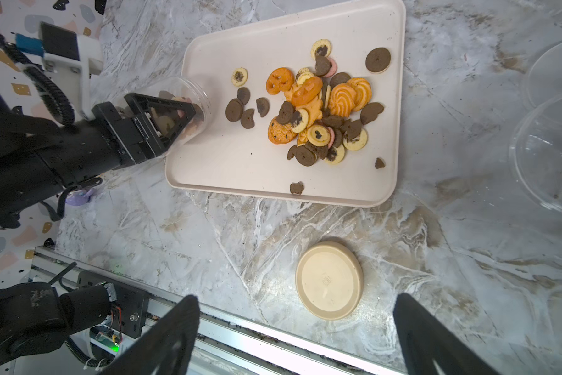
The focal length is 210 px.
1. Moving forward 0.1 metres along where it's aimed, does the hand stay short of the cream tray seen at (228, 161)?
yes
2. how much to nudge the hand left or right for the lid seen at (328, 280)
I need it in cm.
Approximately 3.7 centimetres to the right.
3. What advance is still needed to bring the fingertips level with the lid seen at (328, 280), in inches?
4.6 inches from the fingertips.
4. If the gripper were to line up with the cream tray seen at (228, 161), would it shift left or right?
I'm going with left.
